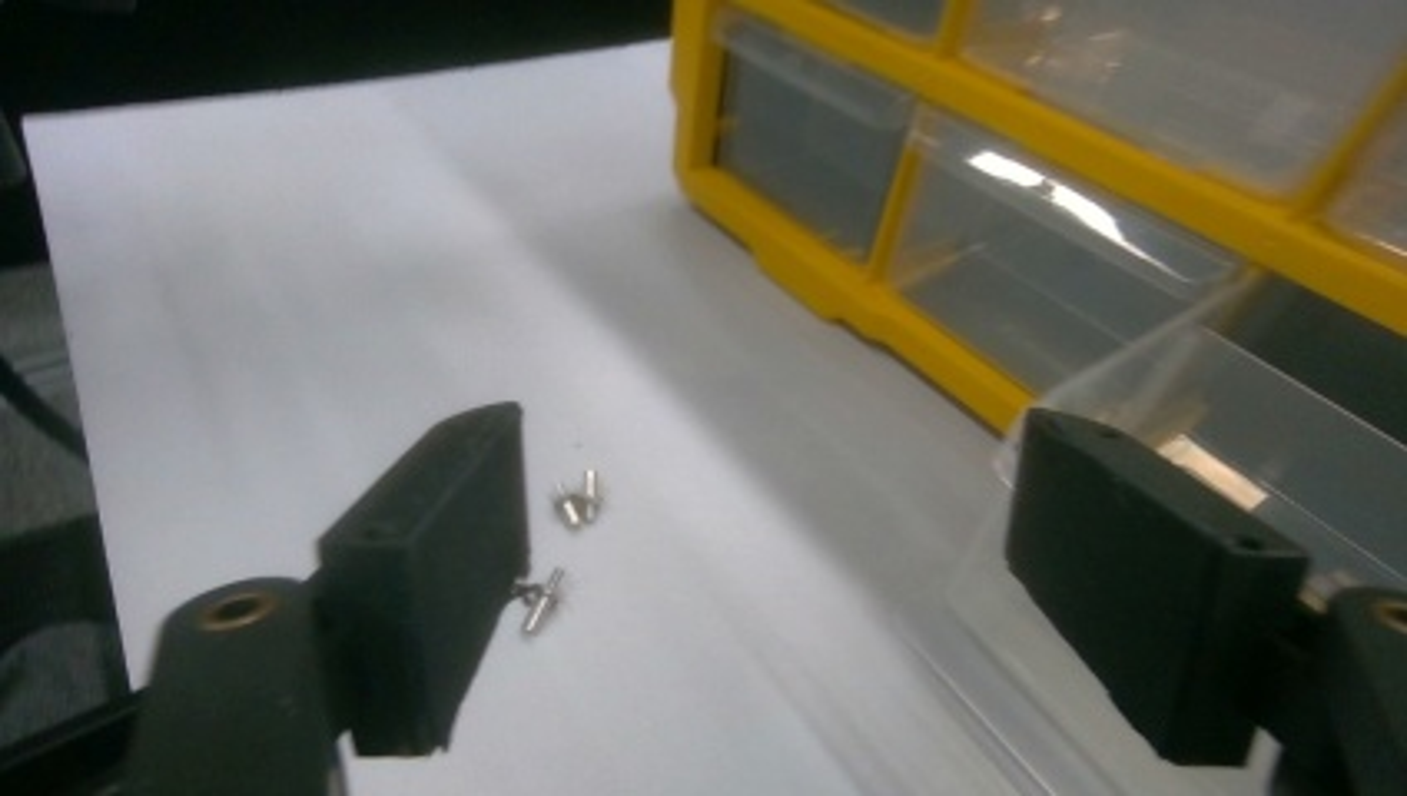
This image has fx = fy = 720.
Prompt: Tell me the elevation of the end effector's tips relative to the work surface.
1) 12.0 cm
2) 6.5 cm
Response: 1) 12.0 cm

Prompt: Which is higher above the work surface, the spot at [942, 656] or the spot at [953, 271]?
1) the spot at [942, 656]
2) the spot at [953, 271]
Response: 2) the spot at [953, 271]

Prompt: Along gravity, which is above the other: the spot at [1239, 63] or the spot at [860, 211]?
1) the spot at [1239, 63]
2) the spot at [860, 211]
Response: 1) the spot at [1239, 63]

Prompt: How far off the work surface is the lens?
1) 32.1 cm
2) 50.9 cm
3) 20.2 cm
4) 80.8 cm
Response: 3) 20.2 cm

